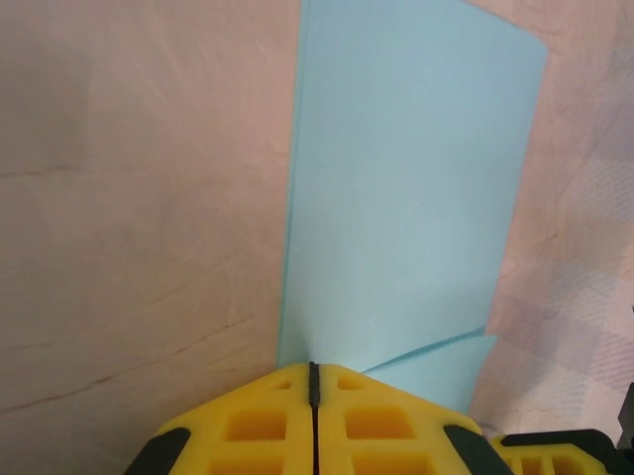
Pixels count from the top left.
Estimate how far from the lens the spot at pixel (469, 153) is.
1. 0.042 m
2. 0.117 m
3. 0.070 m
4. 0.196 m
2.
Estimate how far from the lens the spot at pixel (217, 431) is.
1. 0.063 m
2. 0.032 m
1.
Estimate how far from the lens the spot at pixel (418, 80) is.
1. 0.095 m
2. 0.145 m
1.
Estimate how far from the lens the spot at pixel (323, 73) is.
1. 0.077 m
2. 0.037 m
1.
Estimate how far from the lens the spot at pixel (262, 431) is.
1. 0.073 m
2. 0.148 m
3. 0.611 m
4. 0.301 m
1.
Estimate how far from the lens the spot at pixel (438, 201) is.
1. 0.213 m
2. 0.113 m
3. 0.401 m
2.
